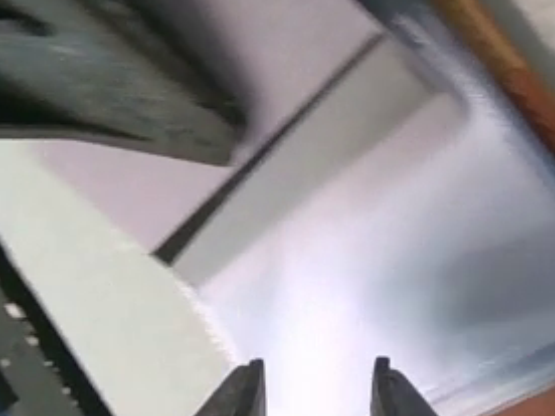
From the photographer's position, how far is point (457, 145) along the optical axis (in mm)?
131

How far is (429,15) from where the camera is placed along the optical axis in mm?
128

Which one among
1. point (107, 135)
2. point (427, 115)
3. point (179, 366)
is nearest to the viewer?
point (427, 115)

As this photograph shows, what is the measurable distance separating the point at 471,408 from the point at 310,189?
0.049m

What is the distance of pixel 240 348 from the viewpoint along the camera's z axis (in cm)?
19.0

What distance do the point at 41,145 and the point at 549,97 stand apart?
111mm

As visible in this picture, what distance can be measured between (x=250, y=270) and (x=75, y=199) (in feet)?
0.242

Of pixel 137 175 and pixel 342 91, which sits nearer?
pixel 342 91

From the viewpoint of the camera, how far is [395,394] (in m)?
0.124

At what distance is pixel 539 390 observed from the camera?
143mm

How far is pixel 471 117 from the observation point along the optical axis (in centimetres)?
12.8

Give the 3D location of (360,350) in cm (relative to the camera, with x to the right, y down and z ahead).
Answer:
(1.6, 2.8, 16.5)

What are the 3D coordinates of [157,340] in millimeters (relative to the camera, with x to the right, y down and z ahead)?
(-32, 36, 235)

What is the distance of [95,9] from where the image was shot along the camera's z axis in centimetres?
13.4

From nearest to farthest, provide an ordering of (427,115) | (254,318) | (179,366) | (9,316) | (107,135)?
(427,115) < (107,135) < (254,318) < (179,366) < (9,316)

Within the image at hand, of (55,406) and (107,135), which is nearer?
(107,135)

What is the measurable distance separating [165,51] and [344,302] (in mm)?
56

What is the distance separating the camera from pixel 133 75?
0.463 ft

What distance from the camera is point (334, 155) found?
14.7cm

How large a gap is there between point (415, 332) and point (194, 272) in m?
0.055

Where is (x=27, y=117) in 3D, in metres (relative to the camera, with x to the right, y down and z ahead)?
(-0.043, -0.015, 0.155)

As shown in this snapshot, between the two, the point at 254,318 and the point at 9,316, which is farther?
the point at 9,316

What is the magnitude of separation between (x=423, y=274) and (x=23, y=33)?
0.246 feet
